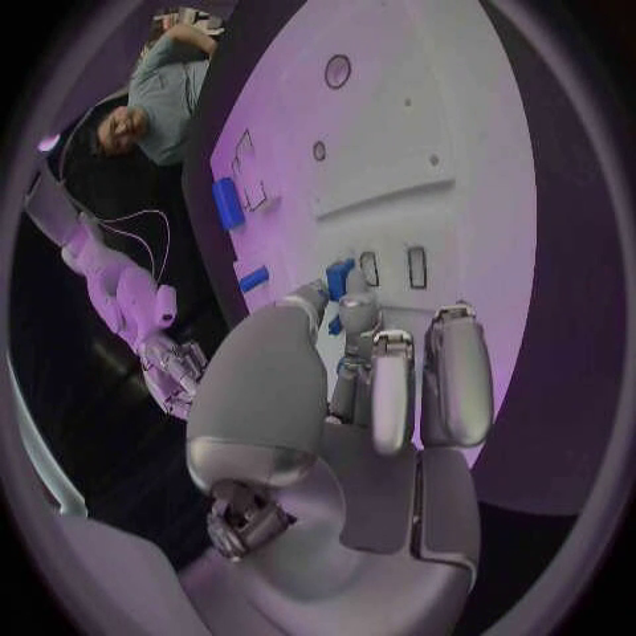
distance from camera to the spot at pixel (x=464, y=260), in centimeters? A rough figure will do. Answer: ~9cm
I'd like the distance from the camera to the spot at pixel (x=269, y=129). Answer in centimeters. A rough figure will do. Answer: ~13cm
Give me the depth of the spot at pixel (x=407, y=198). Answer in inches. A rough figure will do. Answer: ~4in
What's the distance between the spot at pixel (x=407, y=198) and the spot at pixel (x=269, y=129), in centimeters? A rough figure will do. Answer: ~14cm
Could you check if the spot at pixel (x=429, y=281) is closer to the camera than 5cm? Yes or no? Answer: no
